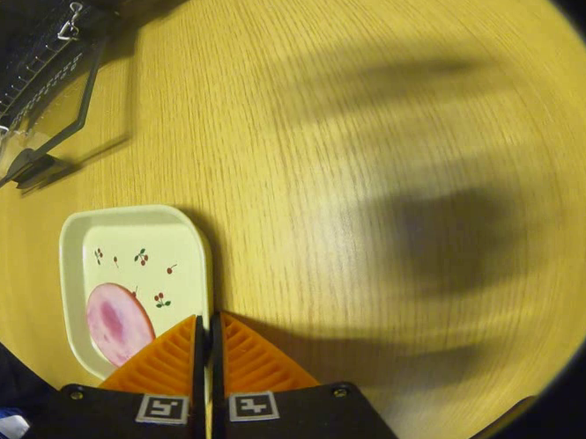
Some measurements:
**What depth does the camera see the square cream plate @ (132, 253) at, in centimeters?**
16.5 centimeters

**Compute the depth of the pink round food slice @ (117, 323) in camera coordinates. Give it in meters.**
0.162 meters

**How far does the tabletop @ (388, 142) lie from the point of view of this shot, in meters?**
0.127 meters

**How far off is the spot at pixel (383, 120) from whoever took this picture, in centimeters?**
12.8 centimeters

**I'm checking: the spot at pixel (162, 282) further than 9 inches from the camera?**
No

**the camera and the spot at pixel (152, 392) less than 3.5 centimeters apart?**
No

